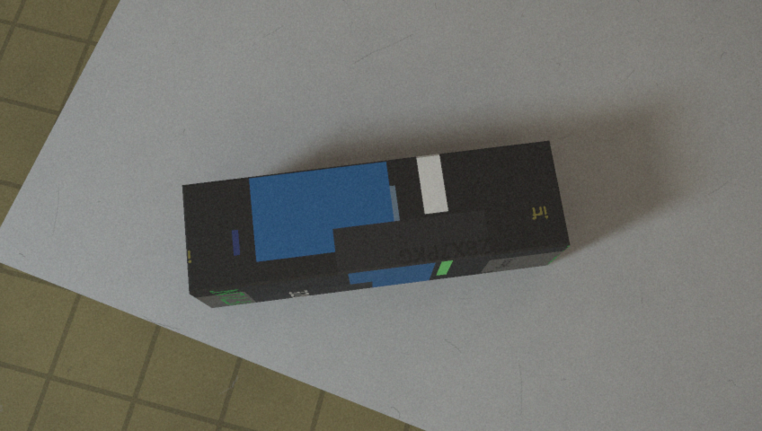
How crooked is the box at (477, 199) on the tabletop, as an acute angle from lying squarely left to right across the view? 7°
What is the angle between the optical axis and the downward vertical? 15°
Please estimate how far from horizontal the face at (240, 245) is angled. 0°
